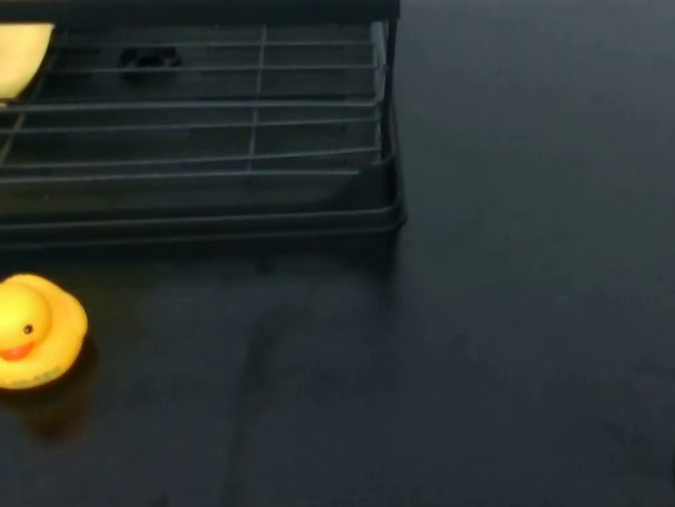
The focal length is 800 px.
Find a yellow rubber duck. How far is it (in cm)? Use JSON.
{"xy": [43, 320], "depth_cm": 33.9}
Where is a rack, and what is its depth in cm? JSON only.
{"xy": [207, 101], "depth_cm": 49.2}
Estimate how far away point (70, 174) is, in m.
0.43
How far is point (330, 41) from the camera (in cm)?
54.3
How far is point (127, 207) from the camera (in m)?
0.41
